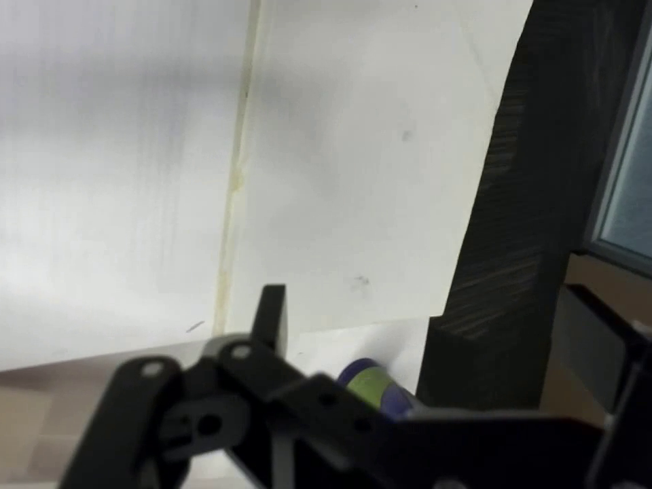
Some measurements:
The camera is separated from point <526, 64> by 157.3 cm.
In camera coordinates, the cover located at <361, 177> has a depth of 30.5 cm.
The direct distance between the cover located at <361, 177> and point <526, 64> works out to 150.2 cm.
